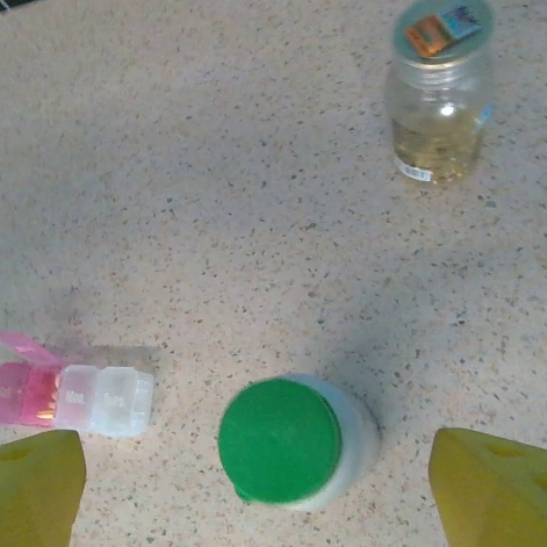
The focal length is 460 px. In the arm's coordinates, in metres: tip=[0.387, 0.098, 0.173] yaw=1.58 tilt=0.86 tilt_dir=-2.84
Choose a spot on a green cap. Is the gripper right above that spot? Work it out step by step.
Green cap: pixel (279, 430)
Spot straight below the gripper: (310, 451)
Gap right in the image ~ -0.009 m
Gap up in the image ~ 0.007 m
Image right, in the arm's axes = (cos(yaw), sin(yaw)) = (cos(1.58), sin(1.58)) = (-0.009, 1.000)
Image up, in the arm's axes = (-sin(yaw), cos(yaw)) = (-1.000, -0.009)
Move = gap right * image right + gap up * image up = -0.009 * (-0.009, 1.000) + 0.007 * (-1.000, -0.009) = (-0.007, -0.009) m
Target = tip + move = (0.387, 0.098) + (-0.007, -0.009) = (0.380, 0.089) m
Length of the move = sqrt((-0.007)**2 + (-0.009)**2) = 0.011 m
Lined up (within 0.02 m)? 0.011 < 0.02, so yes
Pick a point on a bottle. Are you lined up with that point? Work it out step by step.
Bottle: pixel (439, 90)
Spot straight below the gripper: (310, 451)
Gap right in the image ~ 0.060 m
Gap up in the image ~ 0.146 m
Image right, in the arm's axes = (cos(yaw), sin(yaw)) = (cos(1.58), sin(1.58)) = (-0.009, 1.000)
Image up, in the arm's axes = (-sin(yaw), cos(yaw)) = (-1.000, -0.009)
Move = gap right * image right + gap up * image up = 0.060 * (-0.009, 1.000) + 0.146 * (-1.000, -0.009) = (-0.147, 0.059) m
Target = tip + move = (0.387, 0.098) + (-0.147, 0.059) = (0.240, 0.157) m
Length of the move = sqrt((-0.147)**2 + 0.059**2) = 0.158 m
Lined up (within 0.02 m)? 0.158 >= 0.02, so no
